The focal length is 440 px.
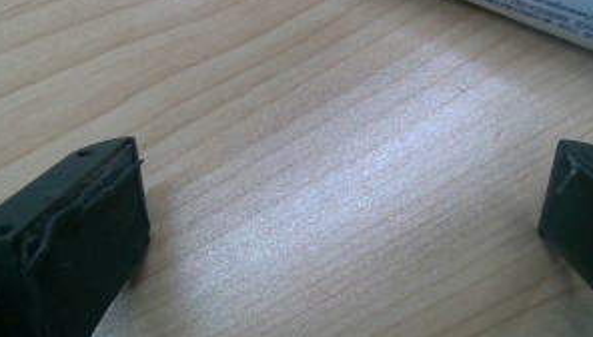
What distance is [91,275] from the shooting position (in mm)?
72

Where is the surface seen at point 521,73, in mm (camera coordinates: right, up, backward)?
(63, 26, -117)

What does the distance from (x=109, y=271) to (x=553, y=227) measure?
86 millimetres

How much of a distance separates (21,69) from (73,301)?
0.267 feet

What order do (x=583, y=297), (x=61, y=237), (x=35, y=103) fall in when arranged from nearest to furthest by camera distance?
(x=61, y=237) < (x=583, y=297) < (x=35, y=103)

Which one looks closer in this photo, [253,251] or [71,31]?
[253,251]

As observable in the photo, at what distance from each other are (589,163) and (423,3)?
7.2 centimetres

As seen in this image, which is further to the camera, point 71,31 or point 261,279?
point 71,31

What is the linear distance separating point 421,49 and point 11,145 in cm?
11.1

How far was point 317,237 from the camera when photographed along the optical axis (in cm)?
10.1

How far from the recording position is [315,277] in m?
0.10

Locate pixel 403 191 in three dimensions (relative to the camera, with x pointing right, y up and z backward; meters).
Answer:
(0.026, -0.006, -0.105)

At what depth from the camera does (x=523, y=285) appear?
0.314ft

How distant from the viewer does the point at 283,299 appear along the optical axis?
0.314 ft

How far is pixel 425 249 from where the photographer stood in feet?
0.33

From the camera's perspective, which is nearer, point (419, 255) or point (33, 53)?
point (419, 255)

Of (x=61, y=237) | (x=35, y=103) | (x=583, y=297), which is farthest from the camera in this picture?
(x=35, y=103)

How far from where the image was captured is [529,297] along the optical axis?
3.73 inches

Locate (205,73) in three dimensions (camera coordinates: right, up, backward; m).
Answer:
(-0.025, 0.026, -0.118)

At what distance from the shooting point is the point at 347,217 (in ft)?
0.34

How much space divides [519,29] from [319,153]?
71mm

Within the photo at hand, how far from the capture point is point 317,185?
0.11m
